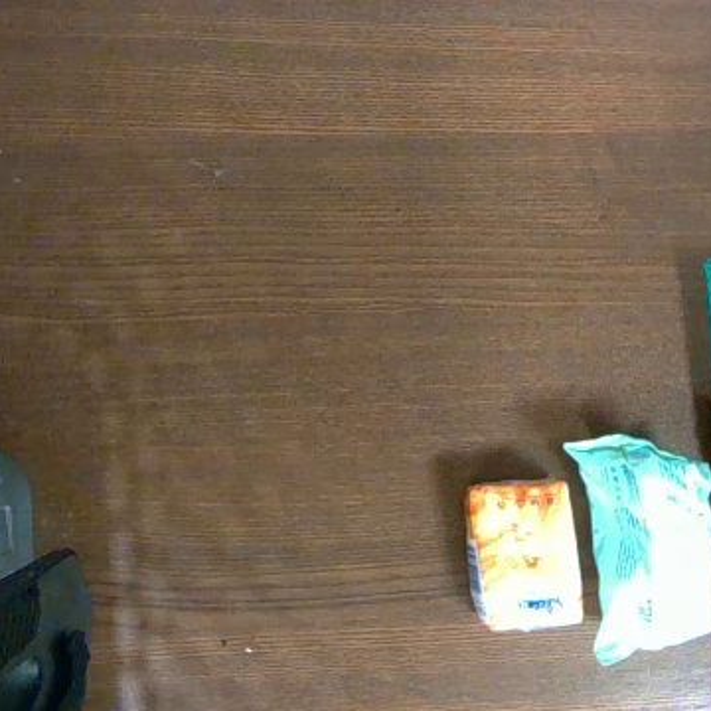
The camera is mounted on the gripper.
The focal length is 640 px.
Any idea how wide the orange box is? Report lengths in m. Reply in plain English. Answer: The orange box: about 0.056 m.
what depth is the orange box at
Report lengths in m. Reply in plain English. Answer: Roughly 0.335 m.
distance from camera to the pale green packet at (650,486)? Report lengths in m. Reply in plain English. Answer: I'd estimate 0.322 m.
